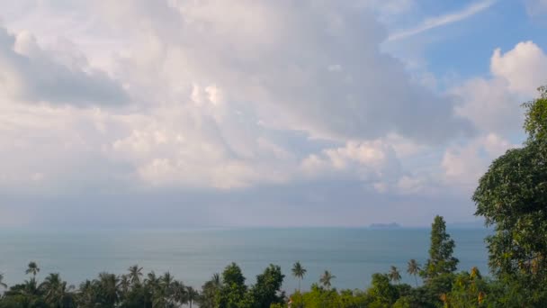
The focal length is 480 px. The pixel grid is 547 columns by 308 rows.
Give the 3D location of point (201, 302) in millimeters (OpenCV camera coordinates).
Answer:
(-10259, 20965, 67438)

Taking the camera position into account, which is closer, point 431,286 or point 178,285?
point 431,286

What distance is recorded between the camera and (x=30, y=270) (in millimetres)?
68062

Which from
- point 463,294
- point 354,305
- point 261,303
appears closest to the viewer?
point 463,294

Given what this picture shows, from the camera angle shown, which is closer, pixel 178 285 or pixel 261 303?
pixel 261 303

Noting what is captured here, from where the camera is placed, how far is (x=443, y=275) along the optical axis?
179 ft

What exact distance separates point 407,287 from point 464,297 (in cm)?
3750

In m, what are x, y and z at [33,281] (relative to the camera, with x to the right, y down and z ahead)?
(-29.78, 15.81, 59.12)

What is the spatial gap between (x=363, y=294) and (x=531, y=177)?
59.5 feet

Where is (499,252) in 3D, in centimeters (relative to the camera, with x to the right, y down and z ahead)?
(763, 332, 1606)

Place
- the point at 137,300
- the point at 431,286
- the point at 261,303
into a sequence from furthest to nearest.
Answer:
the point at 137,300
the point at 431,286
the point at 261,303

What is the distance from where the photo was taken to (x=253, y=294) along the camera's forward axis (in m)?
41.0

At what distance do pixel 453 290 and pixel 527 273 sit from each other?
23.4ft

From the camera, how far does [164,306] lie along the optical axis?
65.6 m

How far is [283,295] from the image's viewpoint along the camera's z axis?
48344mm

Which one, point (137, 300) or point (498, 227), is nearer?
point (498, 227)

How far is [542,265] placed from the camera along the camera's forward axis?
15.5 metres

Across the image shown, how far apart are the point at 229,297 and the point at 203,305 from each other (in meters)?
27.3

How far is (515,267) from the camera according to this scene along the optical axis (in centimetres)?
1611

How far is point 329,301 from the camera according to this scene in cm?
2389

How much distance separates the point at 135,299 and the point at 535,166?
58.8m

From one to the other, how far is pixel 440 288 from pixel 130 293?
39522 millimetres

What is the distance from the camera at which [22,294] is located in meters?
55.4
